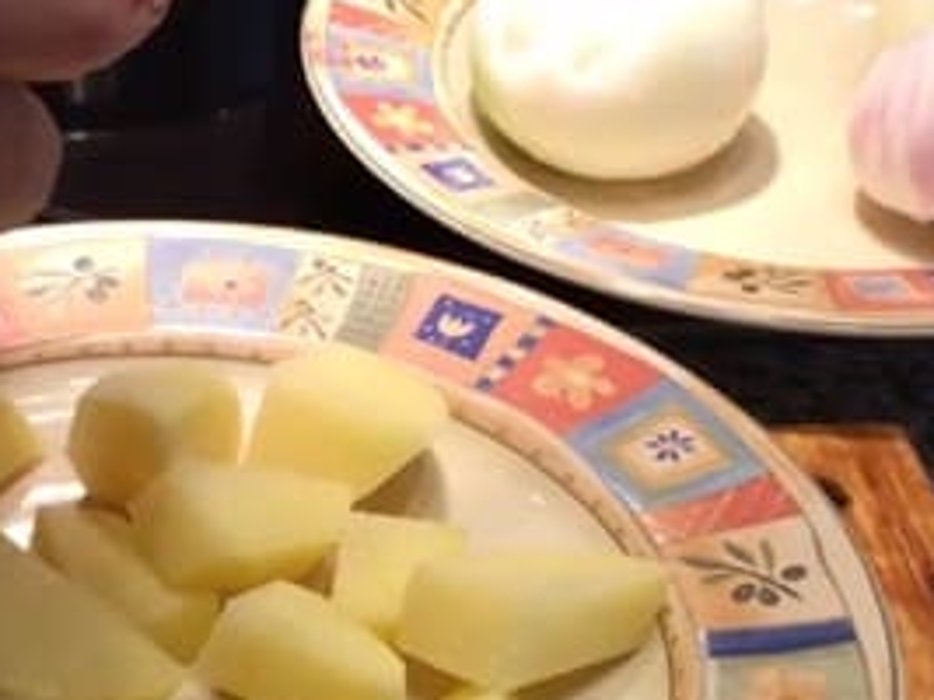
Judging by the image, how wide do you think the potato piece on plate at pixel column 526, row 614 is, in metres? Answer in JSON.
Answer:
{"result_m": 0.026}
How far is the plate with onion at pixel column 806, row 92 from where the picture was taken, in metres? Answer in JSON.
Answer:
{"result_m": 1.022}
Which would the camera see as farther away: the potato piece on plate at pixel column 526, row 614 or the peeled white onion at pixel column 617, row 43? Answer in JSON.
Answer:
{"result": "peeled white onion"}
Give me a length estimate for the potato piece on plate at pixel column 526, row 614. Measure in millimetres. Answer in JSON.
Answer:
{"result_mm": 55}
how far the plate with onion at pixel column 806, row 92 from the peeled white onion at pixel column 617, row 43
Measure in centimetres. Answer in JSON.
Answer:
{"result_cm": 9.3}
